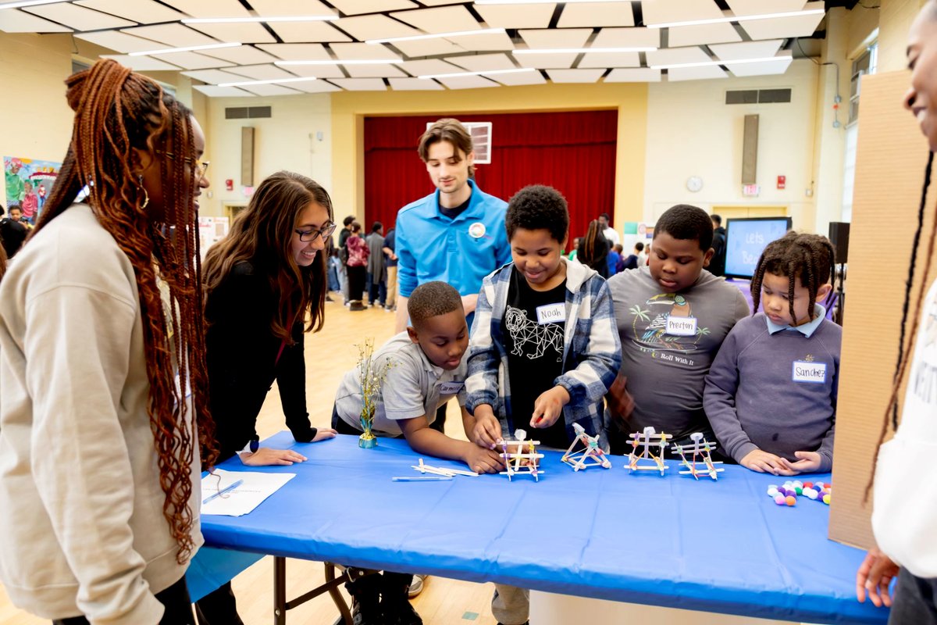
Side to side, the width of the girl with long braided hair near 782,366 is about 0.32 meters.
